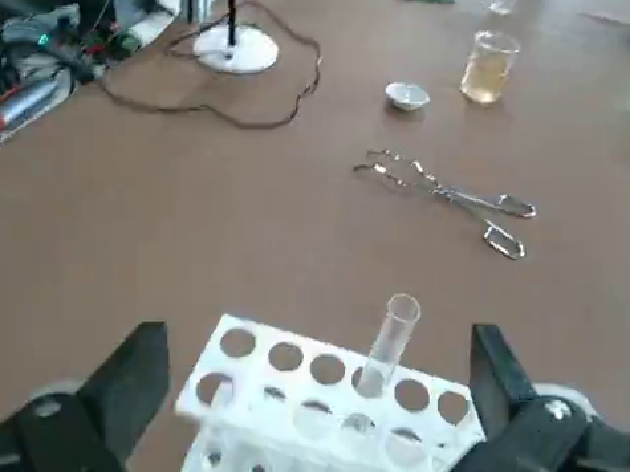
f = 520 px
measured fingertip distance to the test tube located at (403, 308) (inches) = 6.0
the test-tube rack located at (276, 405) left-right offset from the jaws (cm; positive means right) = -3.9
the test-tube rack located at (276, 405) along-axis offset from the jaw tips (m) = 0.138
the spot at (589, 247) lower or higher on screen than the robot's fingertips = higher
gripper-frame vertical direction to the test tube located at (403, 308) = down
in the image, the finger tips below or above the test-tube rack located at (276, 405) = above
